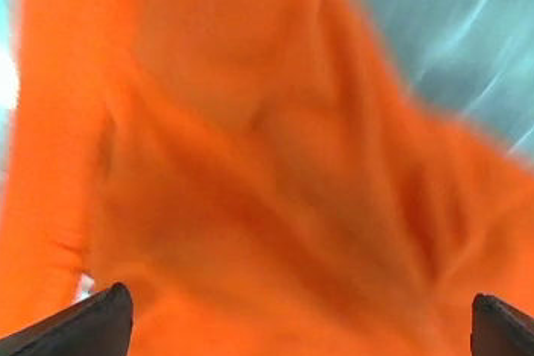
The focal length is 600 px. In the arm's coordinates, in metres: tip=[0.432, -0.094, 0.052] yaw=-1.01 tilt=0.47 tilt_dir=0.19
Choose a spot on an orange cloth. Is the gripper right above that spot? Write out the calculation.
Orange cloth: pixel (225, 153)
Where the gripper would land: (283, 245)
Error right in the image: about -0.016 m
Error up in the image: about 0.029 m
Image right, in the arm's axes = (cos(yaw), sin(yaw)) = (cos(-1.01), sin(-1.01)) = (0.532, -0.847)
Image up, in the arm's axes = (-sin(yaw), cos(yaw)) = (0.847, 0.532)
Move = error right * image right + error up * image up = -0.016 * (0.532, -0.847) + 0.029 * (0.847, 0.532) = (0.016, 0.029) m
Goal = tip + move = (0.432, -0.094) + (0.016, 0.029) = (0.448, -0.065) m
Distance to move = sqrt(0.016^2 + 0.029^2) = 0.033 m
Lined up (within 0.02 m)? 0.033 >= 0.02, so no
